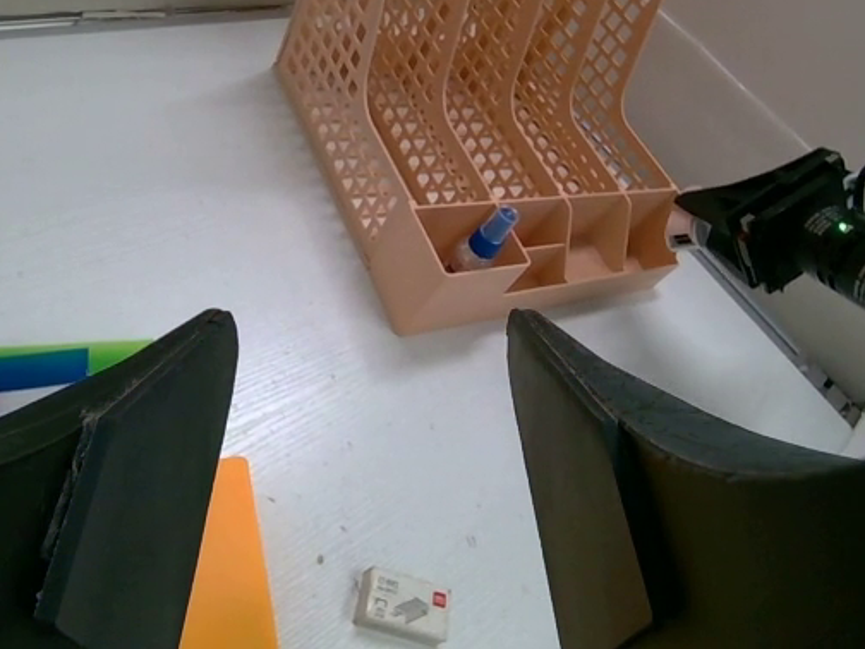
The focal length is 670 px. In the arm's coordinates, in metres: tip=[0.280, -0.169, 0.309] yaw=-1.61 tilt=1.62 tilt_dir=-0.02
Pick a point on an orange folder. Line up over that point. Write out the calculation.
Orange folder: at (229, 617)
Going straight down, the gripper lands at: (175, 629)
Error right in the image ≈ 0.022 m
Error up in the image ≈ 0.001 m
Image right, in the arm's axes = (cos(yaw), sin(yaw)) = (cos(-1.61), sin(-1.61)) = (-0.039, -0.999)
Image up, in the arm's axes = (-sin(yaw), cos(yaw)) = (0.999, -0.039)
Move = error right × image right + error up × image up = 0.022 × (-0.039, -0.999) + 0.001 × (0.999, -0.039) = (0.000, -0.022) m
Goal = tip + move = (0.280, -0.169) + (0.000, -0.022) = (0.280, -0.191) m
Length of the move = √(0.000² + (-0.022)²) = 0.022 m
Lined up before the move (within 0.02 m)? 0.022 ≥ 0.02, so no
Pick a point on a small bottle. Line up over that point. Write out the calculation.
Small bottle: at (477, 251)
Going straight down, the gripper lands at: (175, 629)
Error right in the image ≈ 0.154 m
Error up in the image ≈ 0.240 m
Image right, in the arm's axes = (cos(yaw), sin(yaw)) = (cos(-1.61), sin(-1.61)) = (-0.039, -0.999)
Image up, in the arm's axes = (-sin(yaw), cos(yaw)) = (0.999, -0.039)
Move = error right × image right + error up × image up = 0.154 × (-0.039, -0.999) + 0.240 × (0.999, -0.039) = (0.234, -0.163) m
Goal = tip + move = (0.280, -0.169) + (0.234, -0.163) = (0.514, -0.332) m
Length of the move = √(0.234² + (-0.163)²) = 0.285 m
Lined up before the move (within 0.02 m)? 0.285 ≥ 0.02, so no
